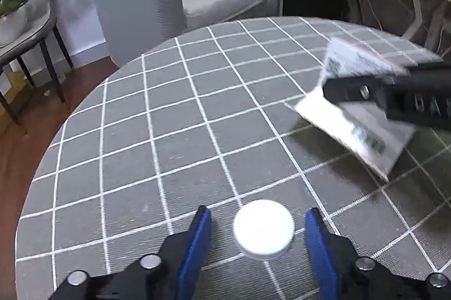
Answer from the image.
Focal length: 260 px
For the white round cap seen at [264, 227] to end up at the wrapper seen at [360, 129], does it shift right or left?
Answer: Right
if the fingers only open to 1.4 centimetres, is the white round cap seen at [264, 227] too wide for them? Reply YES or NO.
Answer: YES
With respect to the image's vertical axis, is the wrapper seen at [360, 129] displaced down or up from the white round cap seen at [264, 227]?
Answer: Up
